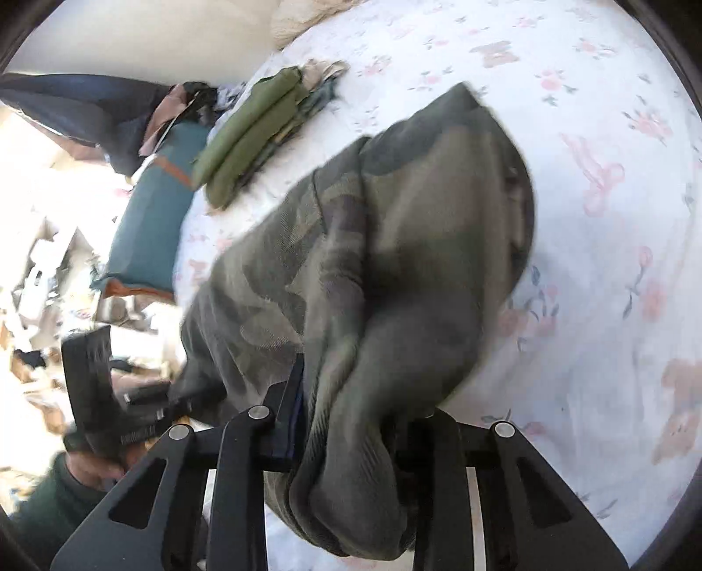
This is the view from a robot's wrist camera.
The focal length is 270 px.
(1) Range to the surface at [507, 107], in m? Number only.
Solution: 0.149
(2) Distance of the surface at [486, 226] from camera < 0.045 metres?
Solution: Nope.
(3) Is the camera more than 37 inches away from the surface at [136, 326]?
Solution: Yep.
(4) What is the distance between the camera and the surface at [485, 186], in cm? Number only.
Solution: 8.5
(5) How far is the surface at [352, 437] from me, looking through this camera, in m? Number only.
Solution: 0.069
